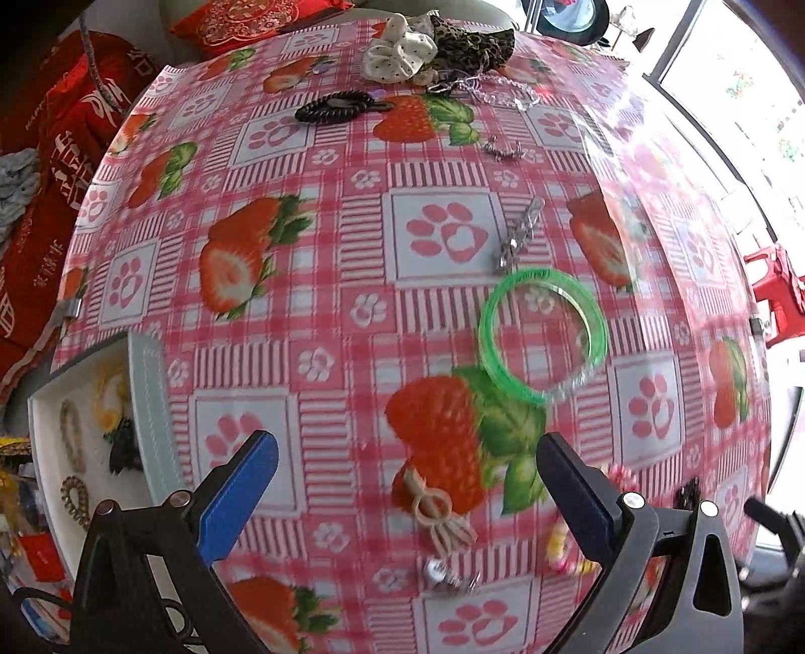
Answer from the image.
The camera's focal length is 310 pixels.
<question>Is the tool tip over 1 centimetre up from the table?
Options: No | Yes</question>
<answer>Yes</answer>
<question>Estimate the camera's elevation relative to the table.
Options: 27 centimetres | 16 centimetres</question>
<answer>16 centimetres</answer>
